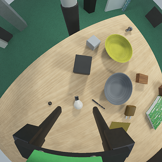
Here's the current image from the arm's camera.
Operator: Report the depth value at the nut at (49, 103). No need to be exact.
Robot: approximately 278 mm
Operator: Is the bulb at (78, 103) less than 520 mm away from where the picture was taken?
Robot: yep
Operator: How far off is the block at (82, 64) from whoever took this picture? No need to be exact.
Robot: approximately 229 mm
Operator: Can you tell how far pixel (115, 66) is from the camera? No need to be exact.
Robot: approximately 277 mm
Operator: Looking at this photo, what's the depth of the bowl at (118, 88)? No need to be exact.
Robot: approximately 273 mm
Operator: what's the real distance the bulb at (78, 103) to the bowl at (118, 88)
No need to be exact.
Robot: approximately 157 mm
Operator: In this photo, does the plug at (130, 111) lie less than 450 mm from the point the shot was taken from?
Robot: yep
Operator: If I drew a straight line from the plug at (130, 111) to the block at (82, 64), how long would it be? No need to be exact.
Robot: approximately 249 mm
